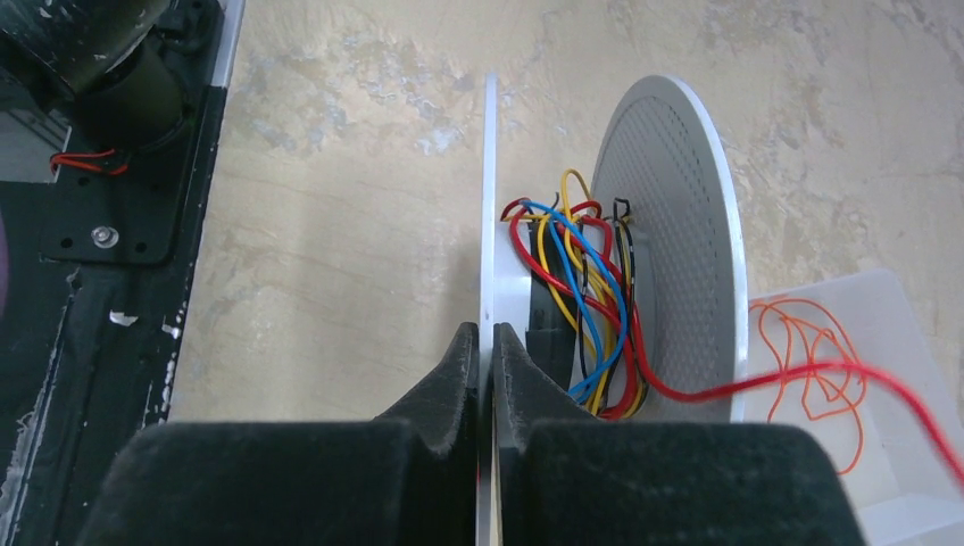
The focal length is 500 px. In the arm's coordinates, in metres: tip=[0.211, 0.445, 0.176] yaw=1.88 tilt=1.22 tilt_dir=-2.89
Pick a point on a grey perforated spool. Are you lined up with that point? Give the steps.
Grey perforated spool: at (661, 165)
Where the gripper would land, going straight down: (449, 388)
Error right in the picture: about 0.066 m
Error up in the picture: about 0.065 m
Picture right, in the arm's axes = (cos(yaw), sin(yaw)) = (cos(1.88), sin(1.88)) = (-0.304, 0.953)
Picture up, in the arm's axes = (-sin(yaw), cos(yaw)) = (-0.953, -0.304)
Move = error right * picture right + error up * picture up = 0.066 * (-0.304, 0.953) + 0.065 * (-0.953, -0.304) = (-0.082, 0.043) m
Goal = tip + move = (0.211, 0.445) + (-0.082, 0.043) = (0.129, 0.488) m
Distance to move = sqrt((-0.082)^2 + 0.043^2) = 0.093 m
Lined up (within 0.02 m)? 0.093 >= 0.02, so no
